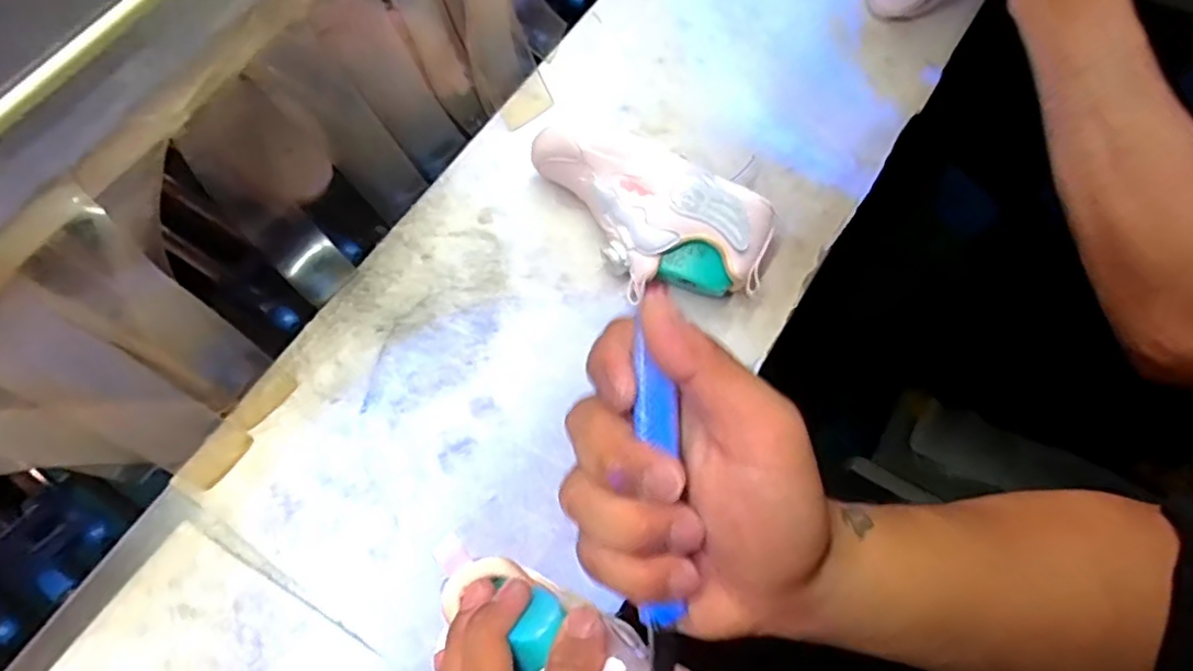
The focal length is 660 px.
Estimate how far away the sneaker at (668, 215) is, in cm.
47.7
